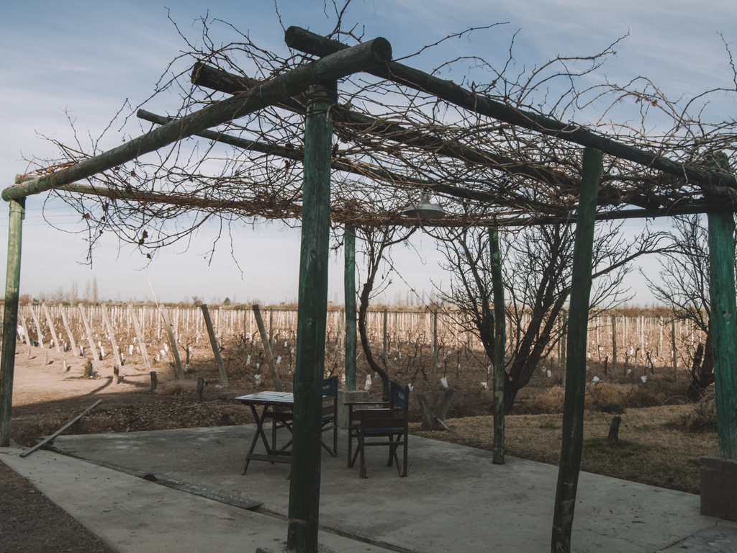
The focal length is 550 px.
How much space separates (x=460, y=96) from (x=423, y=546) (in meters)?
2.46

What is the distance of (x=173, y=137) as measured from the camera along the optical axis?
10.9ft

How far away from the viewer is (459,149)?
3286 millimetres

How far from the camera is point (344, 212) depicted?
5.72 meters

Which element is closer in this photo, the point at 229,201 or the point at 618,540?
the point at 618,540

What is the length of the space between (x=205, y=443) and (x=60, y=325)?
27750mm

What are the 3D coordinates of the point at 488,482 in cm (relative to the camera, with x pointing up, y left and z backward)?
(-172, -100, -465)

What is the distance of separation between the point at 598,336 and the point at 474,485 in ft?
64.3

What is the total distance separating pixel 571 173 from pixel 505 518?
2378mm

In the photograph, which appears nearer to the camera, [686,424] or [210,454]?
[210,454]

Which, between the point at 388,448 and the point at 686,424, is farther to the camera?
the point at 686,424

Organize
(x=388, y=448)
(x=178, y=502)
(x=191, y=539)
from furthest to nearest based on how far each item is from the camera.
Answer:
(x=388, y=448) > (x=178, y=502) > (x=191, y=539)

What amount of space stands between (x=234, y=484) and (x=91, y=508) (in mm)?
1097

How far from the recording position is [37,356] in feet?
61.5

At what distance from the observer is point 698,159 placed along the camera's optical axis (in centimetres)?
360

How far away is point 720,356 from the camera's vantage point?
4004 mm

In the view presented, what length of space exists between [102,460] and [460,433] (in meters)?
4.17

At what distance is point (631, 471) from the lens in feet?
17.4

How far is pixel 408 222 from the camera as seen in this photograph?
18.5 feet

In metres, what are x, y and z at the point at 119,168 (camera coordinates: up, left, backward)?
(0.83, 1.91, -4.15)

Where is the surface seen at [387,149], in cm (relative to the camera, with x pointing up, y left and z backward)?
(74, -11, -319)

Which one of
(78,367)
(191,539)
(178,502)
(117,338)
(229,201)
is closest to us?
(191,539)

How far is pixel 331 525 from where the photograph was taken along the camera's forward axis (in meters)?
3.48
